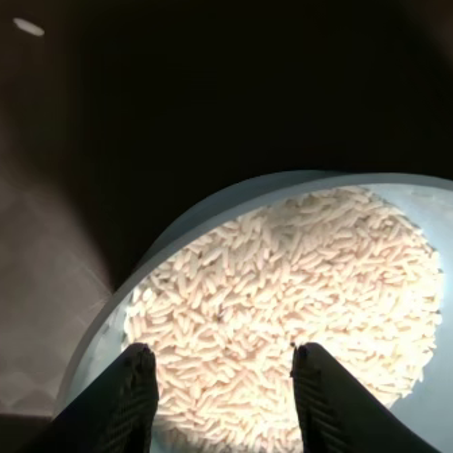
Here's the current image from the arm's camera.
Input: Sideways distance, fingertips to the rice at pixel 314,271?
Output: For the rice at pixel 314,271: 0.026 meters right.
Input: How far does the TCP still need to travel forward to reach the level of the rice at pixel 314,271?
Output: I'd say 0.028 meters.
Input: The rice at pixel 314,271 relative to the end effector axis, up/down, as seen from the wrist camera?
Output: Just 0.006 meters up.
